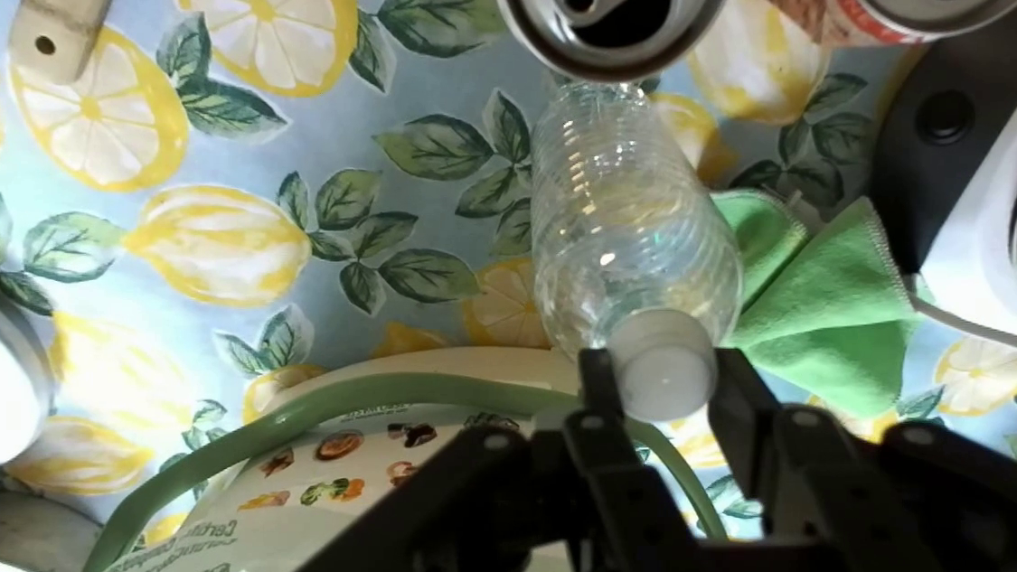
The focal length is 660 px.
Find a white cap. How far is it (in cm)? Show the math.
Location: (667, 379)
Opposite edges: (649, 310), (679, 419)
Size in the image = sqrt((679 - 649)^2 + (419 - 310)^2) = 113 px
Actual size ≈ 2.8 cm
Distance = focal length * actual size / size in the image = 660 * 2.8 / 113 = 16.4 cm
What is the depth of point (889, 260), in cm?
30.4
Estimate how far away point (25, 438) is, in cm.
38.1
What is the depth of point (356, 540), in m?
0.094
